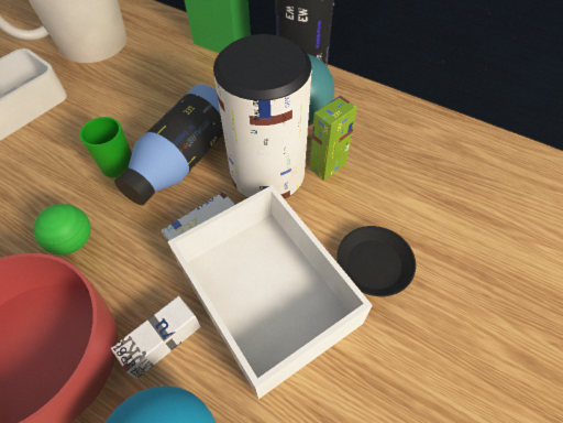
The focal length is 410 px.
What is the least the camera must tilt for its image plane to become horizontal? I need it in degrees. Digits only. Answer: 33
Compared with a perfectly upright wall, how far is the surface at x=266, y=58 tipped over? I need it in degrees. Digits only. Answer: 90
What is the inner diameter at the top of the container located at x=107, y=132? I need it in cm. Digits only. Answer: 3
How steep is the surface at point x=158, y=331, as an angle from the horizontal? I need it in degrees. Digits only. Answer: 0
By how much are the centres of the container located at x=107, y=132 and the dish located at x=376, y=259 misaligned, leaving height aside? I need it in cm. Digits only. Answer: 25
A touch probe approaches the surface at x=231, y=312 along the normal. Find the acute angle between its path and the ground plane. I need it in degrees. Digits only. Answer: 90
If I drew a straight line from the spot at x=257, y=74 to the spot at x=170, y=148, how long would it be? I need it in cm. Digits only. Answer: 11
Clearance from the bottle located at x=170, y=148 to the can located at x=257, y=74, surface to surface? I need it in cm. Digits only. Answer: 2
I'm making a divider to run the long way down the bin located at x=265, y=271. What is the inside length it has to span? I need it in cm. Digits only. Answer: 11
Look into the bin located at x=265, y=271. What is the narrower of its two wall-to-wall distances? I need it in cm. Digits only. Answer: 8
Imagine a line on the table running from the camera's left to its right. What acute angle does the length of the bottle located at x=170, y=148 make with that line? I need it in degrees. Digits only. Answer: 60
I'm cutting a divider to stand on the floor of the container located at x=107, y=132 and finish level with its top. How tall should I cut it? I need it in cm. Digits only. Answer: 4
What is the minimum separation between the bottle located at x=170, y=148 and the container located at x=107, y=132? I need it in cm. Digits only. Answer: 1
